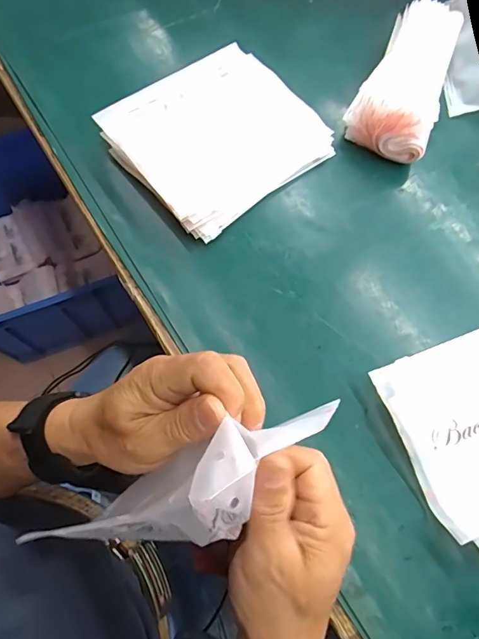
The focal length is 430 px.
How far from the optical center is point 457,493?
13.50 inches

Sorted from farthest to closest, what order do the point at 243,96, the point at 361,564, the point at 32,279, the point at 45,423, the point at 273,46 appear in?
1. the point at 32,279
2. the point at 273,46
3. the point at 243,96
4. the point at 361,564
5. the point at 45,423

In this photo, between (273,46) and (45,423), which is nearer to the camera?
(45,423)

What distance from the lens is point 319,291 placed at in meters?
0.420

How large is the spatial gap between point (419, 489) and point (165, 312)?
10.73 inches

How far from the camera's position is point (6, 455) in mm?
303

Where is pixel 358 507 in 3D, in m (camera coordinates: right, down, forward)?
(0.098, 0.155, 0.351)

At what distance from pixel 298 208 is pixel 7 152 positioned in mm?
952

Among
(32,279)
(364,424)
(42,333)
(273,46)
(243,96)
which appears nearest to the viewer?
(364,424)

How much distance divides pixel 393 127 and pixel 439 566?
0.408m

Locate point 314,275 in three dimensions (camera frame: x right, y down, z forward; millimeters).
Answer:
(73, -43, 426)

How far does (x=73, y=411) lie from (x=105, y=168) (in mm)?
276

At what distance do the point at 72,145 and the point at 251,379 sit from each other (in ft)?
1.115

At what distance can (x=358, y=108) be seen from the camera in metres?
0.458

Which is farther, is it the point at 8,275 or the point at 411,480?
the point at 8,275

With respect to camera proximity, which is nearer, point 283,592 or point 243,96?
point 283,592

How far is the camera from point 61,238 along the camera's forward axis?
1244 millimetres

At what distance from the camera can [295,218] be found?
0.450 m

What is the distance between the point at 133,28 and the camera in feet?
1.714

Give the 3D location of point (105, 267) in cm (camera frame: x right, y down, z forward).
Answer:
(-38.0, -14.8, 121.8)

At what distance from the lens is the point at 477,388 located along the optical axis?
14.79 inches

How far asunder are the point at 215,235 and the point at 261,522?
0.281m

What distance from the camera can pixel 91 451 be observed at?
273 mm
